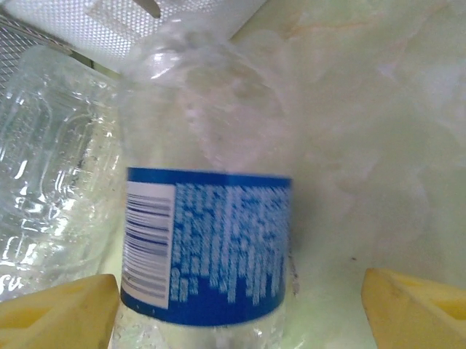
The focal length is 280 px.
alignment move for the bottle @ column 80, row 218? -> 7.2 centimeters to the left, 0.0 centimeters up
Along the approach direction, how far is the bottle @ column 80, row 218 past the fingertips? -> 3.9 centimeters
